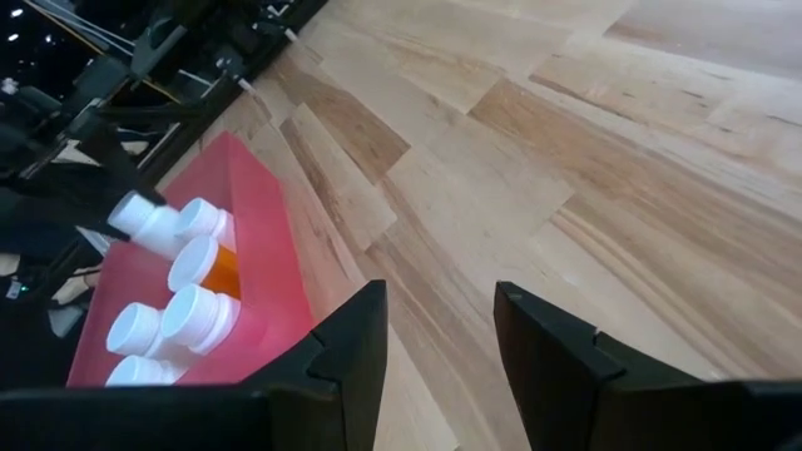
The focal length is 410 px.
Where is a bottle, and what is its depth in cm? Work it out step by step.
Position in the image: (202, 312)
Edge pixels: (186, 345), (212, 292)
Size in pixels = √((212 − 186)² + (345 − 292)²) = 59 px
Actual size ≈ 3.5 cm
Depth = focal length × actual size ÷ size in pixels = 410 × 3.5 ÷ 59 = 24.3 cm
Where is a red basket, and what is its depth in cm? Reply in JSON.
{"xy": [234, 183], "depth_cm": 31.8}
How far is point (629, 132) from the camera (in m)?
0.22
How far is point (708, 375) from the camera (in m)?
0.15
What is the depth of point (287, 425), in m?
0.04
